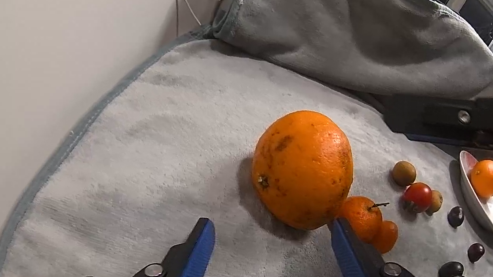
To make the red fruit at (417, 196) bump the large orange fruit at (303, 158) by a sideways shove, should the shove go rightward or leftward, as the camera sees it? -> Leftward.
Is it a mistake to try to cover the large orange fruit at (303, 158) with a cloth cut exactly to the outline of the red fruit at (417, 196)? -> Yes.
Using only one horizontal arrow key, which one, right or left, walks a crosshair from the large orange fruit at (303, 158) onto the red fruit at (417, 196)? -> Right.
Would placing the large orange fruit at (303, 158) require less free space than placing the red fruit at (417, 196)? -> No.
